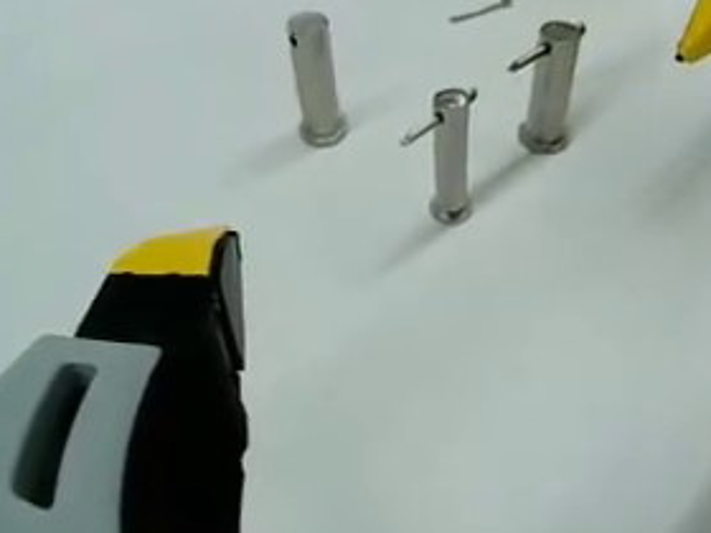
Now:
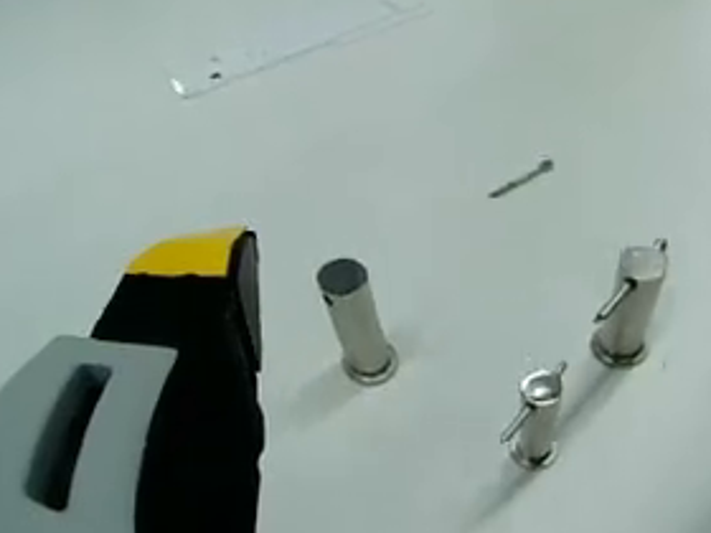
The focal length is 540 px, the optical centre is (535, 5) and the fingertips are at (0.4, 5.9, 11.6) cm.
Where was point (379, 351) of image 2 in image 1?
[333, 115]
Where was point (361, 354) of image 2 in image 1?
[317, 115]
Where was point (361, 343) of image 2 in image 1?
[319, 104]
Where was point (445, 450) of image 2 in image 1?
[375, 199]
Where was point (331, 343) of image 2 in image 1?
[294, 115]
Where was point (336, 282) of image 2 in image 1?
[301, 26]
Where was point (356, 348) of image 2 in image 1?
[314, 109]
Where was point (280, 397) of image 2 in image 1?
[247, 152]
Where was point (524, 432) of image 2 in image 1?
[435, 154]
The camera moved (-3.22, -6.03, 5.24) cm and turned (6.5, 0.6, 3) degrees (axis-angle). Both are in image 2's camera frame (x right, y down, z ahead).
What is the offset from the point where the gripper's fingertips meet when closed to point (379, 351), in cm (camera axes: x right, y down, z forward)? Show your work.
Match in image 1: (333, 115)
Lens distortion: too large to triangulate
Depth ~ 18.3 cm
Right of the camera ~ -6.4 cm
Down from the camera ~ 14.3 cm
From the fingertips = (right, down, depth) - fingertips = (-6.4, 14.3, 18.3) - (0.4, 5.9, 11.6) = (-6.8, 8.4, 6.7) cm
Between the fingers? no
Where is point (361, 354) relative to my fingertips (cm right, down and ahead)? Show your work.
Match in image 1: (317, 115)
Lens distortion: too large to triangulate
Depth ~ 17.8 cm
Right of the camera ~ -7.1 cm
Down from the camera ~ 14.2 cm
From the fingertips = (right, down, depth) - fingertips = (-7.1, 14.2, 17.8) - (0.4, 5.9, 11.6) = (-7.5, 8.3, 6.2) cm
Between the fingers? no
